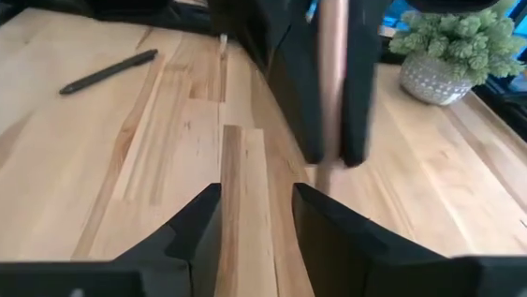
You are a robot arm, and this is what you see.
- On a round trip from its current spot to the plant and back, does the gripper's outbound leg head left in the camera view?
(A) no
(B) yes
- (A) no
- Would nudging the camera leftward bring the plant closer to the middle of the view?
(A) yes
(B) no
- (B) no
